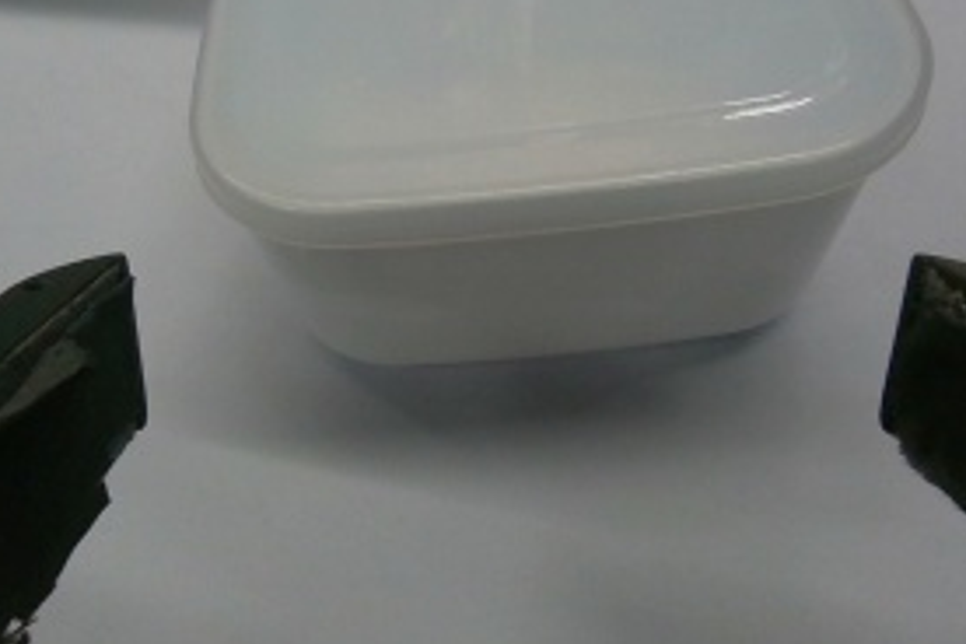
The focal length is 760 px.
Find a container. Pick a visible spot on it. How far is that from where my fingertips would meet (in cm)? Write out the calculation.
Where the fingertips would meet: pixel (503, 278), depth ≈ 11.2 cm
Container: pixel (558, 78), depth ≈ 12.9 cm
Ahead = object depth - fingertip depth = 12.9 - 11.2 = 1.7 cm
Right of the fingertips ≈ 1.1 cm
Down from the fingertips ≈ -3.3 cm
Distance = √(ahead² + right² + down²) = √(1.7² + 1.1² + (-3.3)²) = 3.9 cm
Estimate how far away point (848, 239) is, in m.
0.18
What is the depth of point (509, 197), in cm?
11.8
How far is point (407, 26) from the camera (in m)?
0.14
